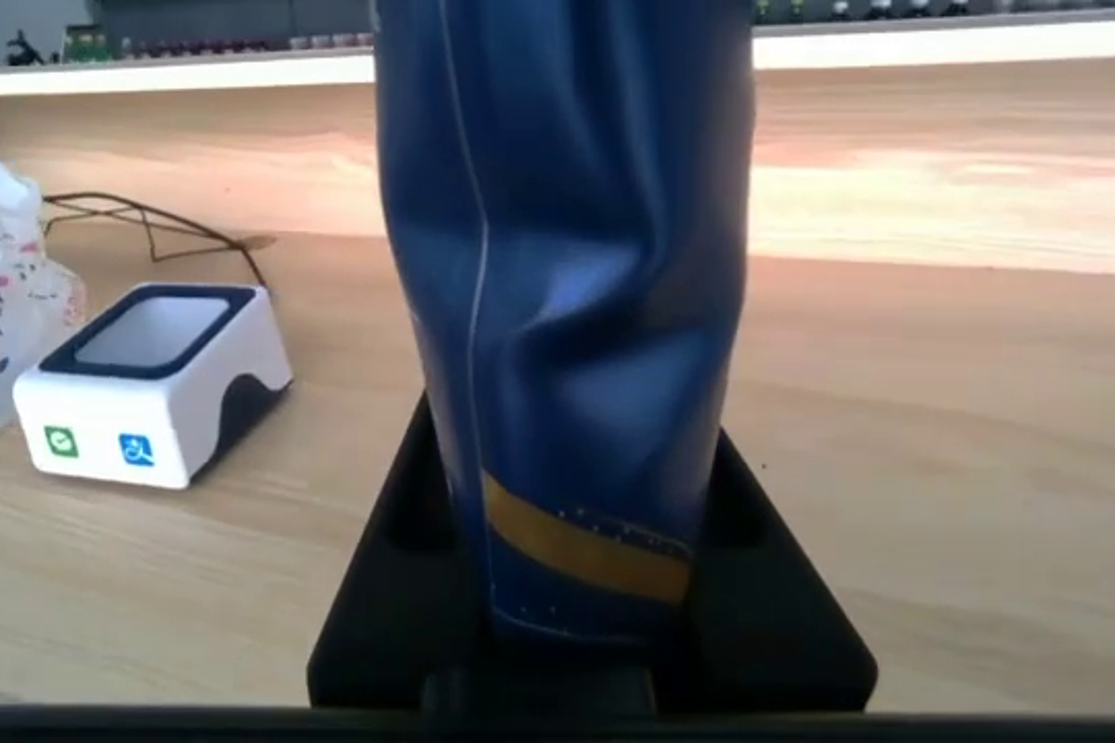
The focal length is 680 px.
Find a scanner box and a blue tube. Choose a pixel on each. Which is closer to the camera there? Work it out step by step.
Scanner box: at (141, 401), depth ≈ 32.0 cm
Blue tube: at (502, 145), depth ≈ 5.1 cm
Depths: 5.1 < 32.0
Closer: blue tube
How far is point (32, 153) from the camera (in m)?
0.79
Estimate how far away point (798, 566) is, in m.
0.08
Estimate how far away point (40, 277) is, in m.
0.44
